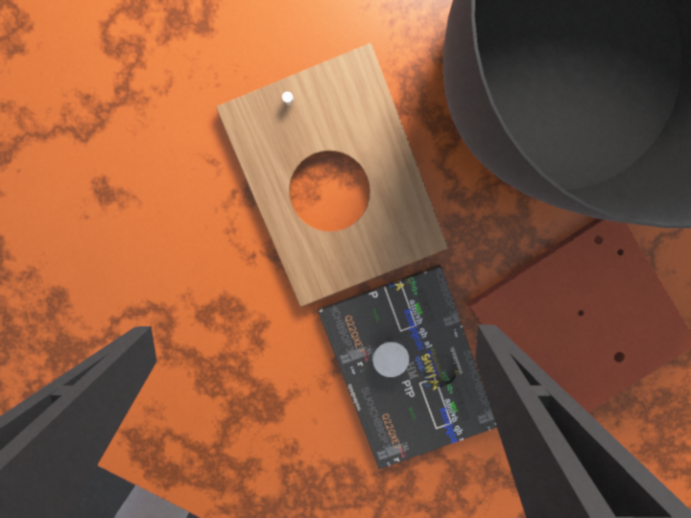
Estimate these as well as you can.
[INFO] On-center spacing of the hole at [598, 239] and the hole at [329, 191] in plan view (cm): 17 centimeters
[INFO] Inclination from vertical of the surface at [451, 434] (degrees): 90 deg
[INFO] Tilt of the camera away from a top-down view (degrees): 8 deg
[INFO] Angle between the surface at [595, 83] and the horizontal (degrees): 0 deg
